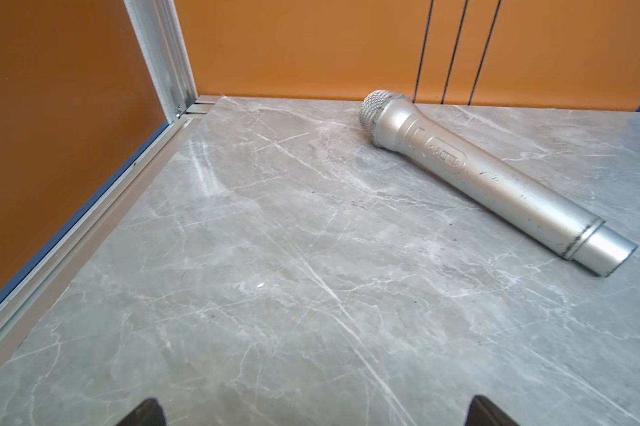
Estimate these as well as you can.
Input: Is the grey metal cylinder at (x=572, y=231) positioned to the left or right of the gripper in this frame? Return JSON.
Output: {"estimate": "right"}
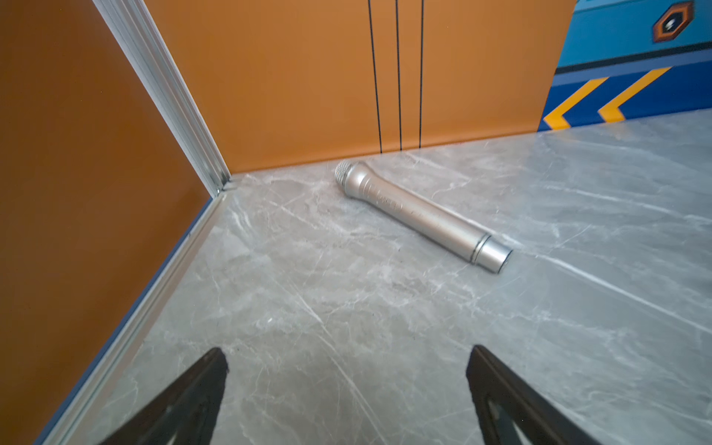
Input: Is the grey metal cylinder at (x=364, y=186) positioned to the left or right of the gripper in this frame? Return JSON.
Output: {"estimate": "right"}
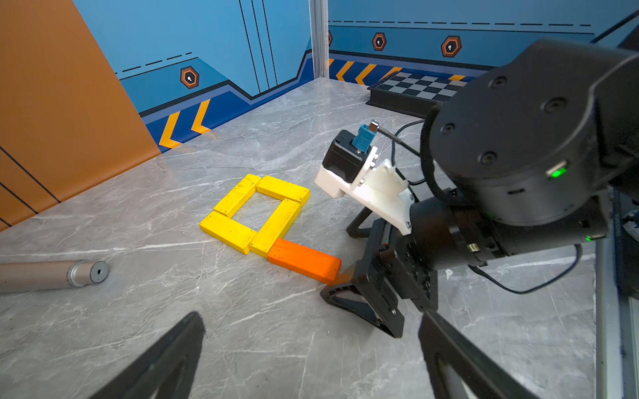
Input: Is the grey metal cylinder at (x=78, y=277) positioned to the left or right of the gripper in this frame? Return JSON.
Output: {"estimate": "left"}
